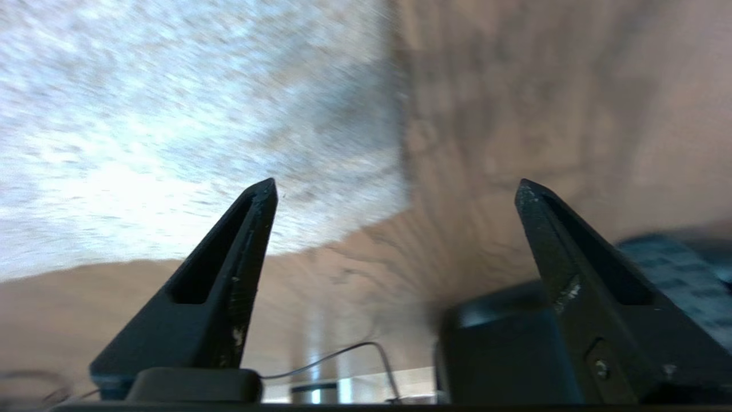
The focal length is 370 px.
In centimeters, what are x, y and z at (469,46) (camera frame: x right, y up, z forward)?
(5.0, 8.1, 17.5)

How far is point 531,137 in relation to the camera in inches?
9.57

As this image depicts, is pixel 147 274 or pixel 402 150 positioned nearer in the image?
pixel 402 150

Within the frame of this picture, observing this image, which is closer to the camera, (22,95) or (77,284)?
(22,95)

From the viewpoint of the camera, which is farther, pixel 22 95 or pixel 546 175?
pixel 546 175

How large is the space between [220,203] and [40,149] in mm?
93

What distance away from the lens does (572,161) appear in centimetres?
27.5

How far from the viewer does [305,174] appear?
226 millimetres

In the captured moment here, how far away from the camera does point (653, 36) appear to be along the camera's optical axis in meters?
0.181

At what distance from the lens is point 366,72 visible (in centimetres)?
17.1

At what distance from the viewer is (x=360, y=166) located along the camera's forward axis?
22.8 cm

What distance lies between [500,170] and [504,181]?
17 mm

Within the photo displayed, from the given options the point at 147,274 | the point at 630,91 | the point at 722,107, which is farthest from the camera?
the point at 147,274

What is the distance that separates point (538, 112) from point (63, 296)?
0.481m

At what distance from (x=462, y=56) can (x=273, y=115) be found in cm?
9.8

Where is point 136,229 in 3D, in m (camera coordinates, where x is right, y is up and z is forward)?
(-0.161, -0.011, 0.255)

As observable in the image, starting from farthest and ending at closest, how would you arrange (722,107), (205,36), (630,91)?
(722,107)
(630,91)
(205,36)

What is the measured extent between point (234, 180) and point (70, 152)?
8.1 cm

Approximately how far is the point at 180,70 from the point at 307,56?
0.053m

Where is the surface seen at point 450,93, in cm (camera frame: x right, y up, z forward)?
(4.7, 6.6, 20.1)

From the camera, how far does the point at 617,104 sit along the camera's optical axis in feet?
0.732

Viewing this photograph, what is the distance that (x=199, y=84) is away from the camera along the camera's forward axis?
0.159m

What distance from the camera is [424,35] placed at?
6.60 inches
